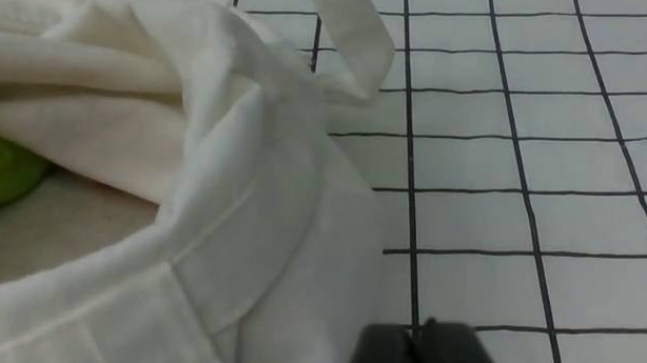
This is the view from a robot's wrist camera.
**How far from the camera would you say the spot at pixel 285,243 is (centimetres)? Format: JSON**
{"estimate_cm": 26.5}

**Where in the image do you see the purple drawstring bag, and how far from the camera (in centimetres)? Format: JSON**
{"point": null, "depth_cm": null}

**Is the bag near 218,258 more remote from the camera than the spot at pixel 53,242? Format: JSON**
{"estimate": false}

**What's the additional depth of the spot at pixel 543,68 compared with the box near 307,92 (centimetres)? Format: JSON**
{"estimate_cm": null}

